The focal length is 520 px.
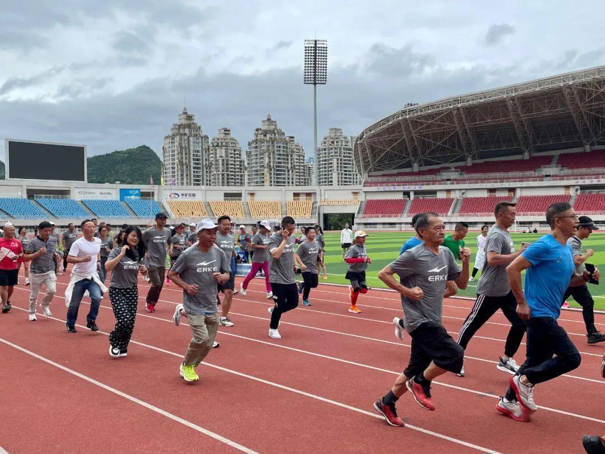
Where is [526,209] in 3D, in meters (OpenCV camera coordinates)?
(25.42, -2.00, 58.91)

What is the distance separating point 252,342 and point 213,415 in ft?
10.6

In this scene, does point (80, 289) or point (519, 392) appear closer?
point (519, 392)

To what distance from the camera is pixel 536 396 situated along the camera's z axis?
568cm

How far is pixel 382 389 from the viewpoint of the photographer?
5969 mm

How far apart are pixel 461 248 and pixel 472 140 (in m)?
61.5

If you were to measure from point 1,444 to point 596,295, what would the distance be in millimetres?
13451

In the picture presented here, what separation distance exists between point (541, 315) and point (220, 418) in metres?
3.20

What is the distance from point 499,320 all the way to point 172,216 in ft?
187

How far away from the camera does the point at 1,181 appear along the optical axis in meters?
54.4

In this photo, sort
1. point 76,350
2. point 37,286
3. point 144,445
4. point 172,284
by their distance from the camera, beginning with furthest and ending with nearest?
point 172,284, point 37,286, point 76,350, point 144,445

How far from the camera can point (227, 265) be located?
6.62 metres

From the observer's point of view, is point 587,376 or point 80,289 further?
point 80,289

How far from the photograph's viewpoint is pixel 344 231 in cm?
2478

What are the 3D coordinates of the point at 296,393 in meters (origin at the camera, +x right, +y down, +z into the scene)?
(-0.07, 1.87, 5.85)

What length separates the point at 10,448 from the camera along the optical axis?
4.47 metres

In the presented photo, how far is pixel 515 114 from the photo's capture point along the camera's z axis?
183 feet

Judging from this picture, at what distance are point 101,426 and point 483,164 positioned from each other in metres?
69.1

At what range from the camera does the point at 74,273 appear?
29.5 feet

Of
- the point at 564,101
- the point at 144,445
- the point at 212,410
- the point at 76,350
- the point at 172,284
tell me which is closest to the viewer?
the point at 144,445

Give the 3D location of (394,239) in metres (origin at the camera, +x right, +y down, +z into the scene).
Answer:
(7.73, 1.06, 43.88)

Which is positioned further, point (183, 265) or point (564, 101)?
point (564, 101)

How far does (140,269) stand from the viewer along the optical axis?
739 centimetres
